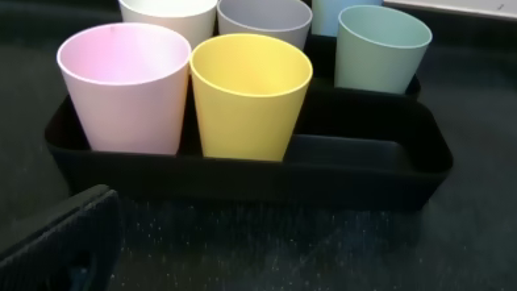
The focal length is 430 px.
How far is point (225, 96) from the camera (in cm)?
23.6
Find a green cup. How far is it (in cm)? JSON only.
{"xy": [372, 25], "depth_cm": 37.5}
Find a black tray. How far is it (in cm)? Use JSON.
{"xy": [334, 169], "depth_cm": 26.3}
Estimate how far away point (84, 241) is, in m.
0.09
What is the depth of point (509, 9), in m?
0.50
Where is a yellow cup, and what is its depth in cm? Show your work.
Location: (250, 69)
Edges: (246, 159), (253, 34)
Size in the image = √((253 - 246)² + (159 - 34)²) = 125 px
Physical size ≈ 8.5 cm
Depth = focal length · physical size / size in the image = 430 · 8.5 / 125 = 29.2 cm
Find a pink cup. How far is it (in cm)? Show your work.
Location: (121, 61)
Edges: (119, 150), (125, 22)
Size in the image = √((125 - 119)² + (150 - 22)²) = 128 px
Physical size ≈ 8.1 cm
Depth = focal length · physical size / size in the image = 430 · 8.1 / 128 = 27.2 cm
